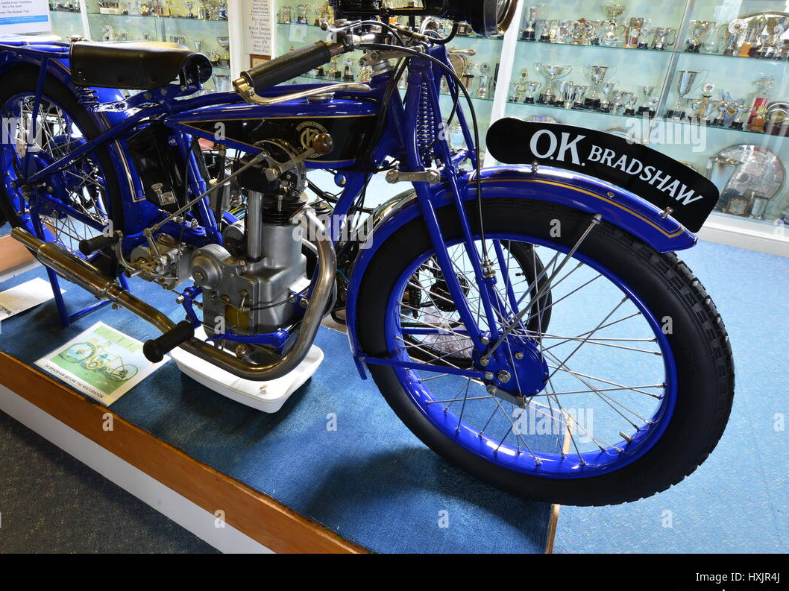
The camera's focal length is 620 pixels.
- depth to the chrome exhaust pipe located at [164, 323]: 1.52 meters.
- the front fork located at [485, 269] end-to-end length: 0.73 meters.
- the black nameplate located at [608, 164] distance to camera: 1.13 meters.
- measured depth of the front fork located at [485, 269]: 1.26 meters.
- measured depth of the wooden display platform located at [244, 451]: 1.45 meters.
